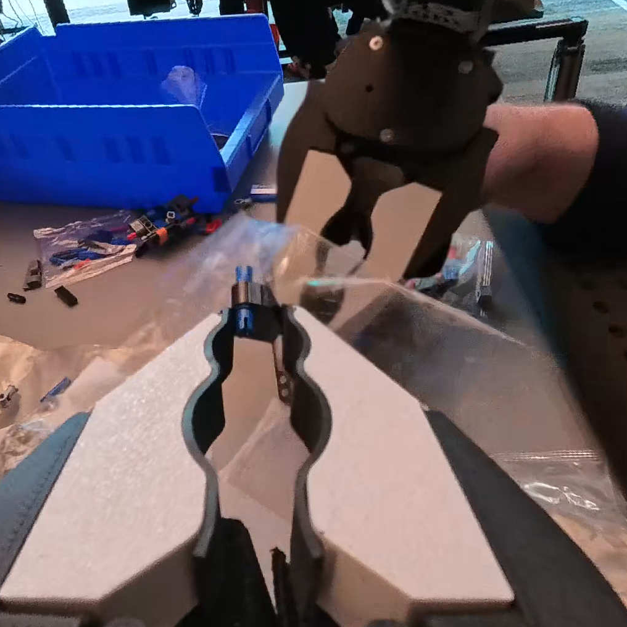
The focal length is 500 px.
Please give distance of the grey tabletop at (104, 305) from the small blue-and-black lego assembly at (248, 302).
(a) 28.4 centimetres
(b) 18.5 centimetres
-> (a)
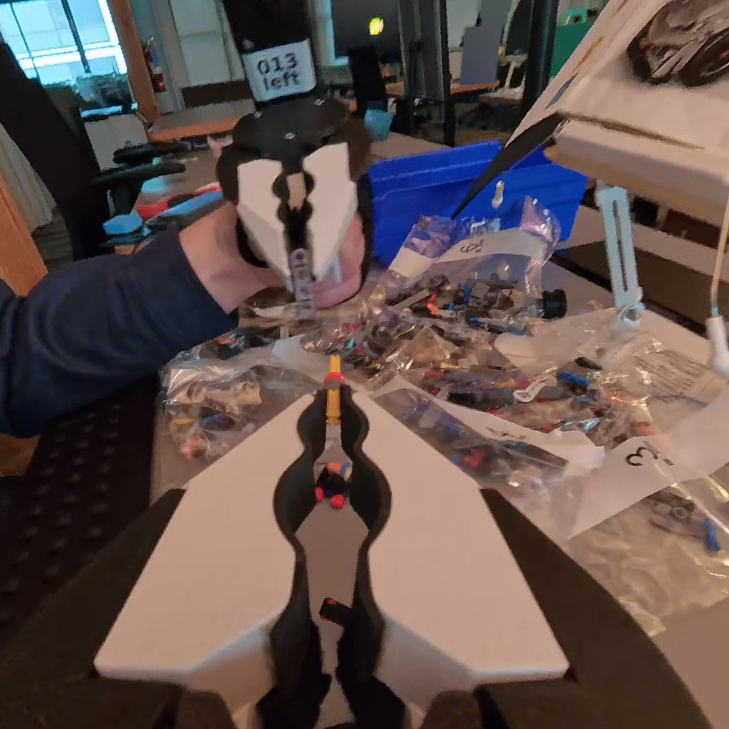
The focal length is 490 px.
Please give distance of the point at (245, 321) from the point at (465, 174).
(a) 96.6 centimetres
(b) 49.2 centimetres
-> (b)
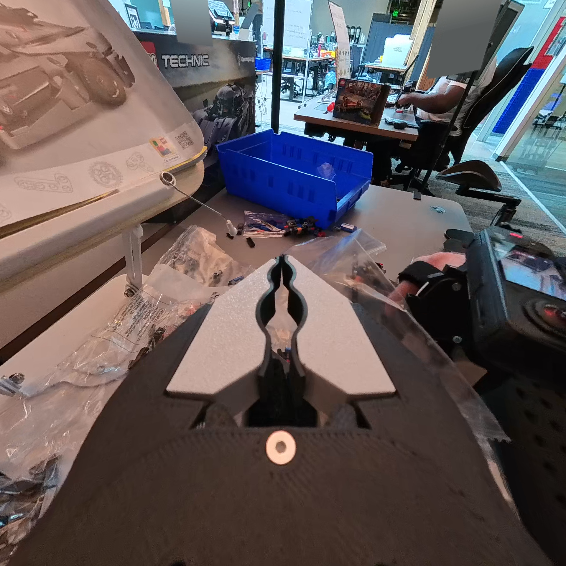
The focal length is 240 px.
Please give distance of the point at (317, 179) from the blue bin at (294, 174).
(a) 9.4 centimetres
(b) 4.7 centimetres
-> (b)
